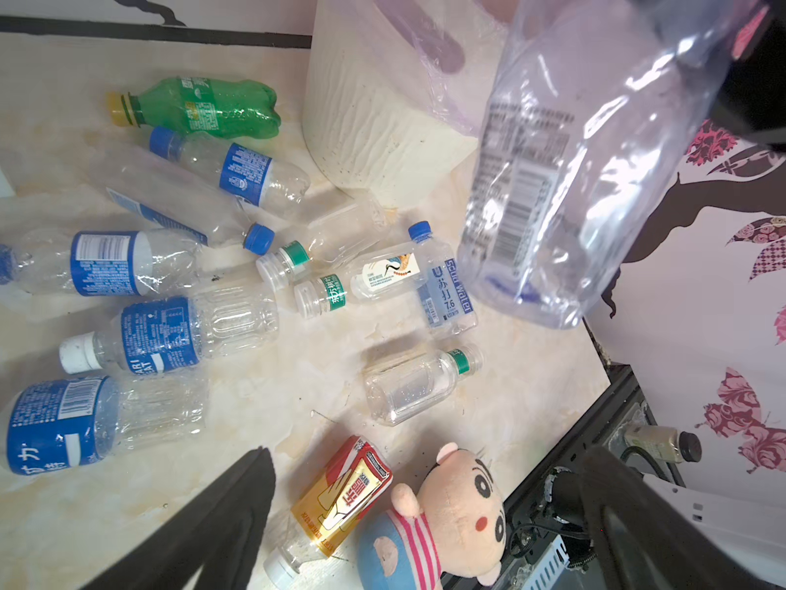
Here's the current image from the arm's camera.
Sweeping your eyes across this photo in one direction, from which side, right or left, should you start so that the green plastic bottle located at <227, 109> is seen before the white cap located at <76, 349>?
Answer: right
If the white cap located at <76, 349> started tipping sideways toward the green plastic bottle located at <227, 109>, which side of the white cap located at <76, 349>, left or right as the camera sees it, would need a brace?
Answer: right
